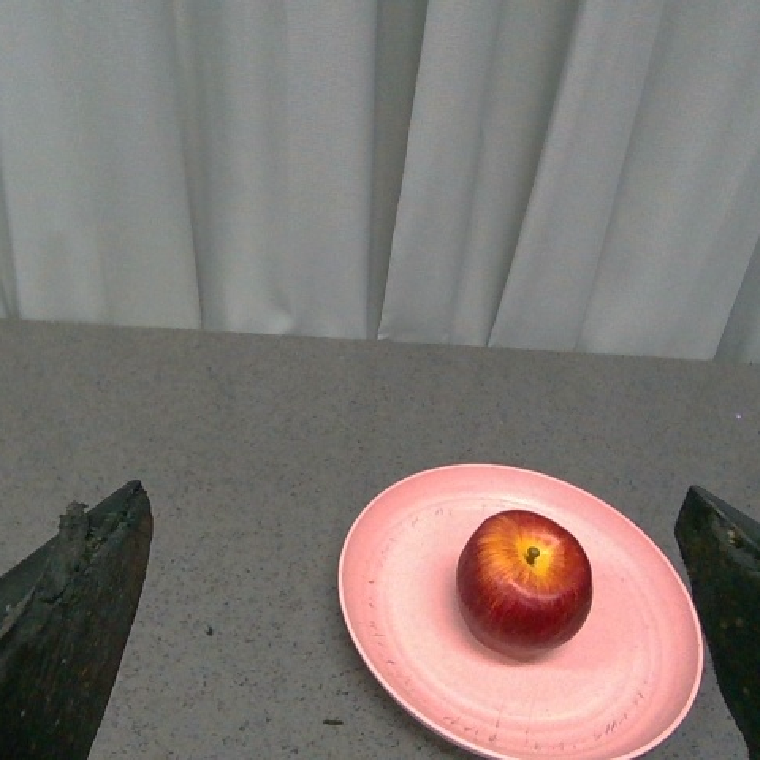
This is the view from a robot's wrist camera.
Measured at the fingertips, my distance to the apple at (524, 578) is 28cm.
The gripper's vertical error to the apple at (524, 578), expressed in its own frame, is 20cm down.
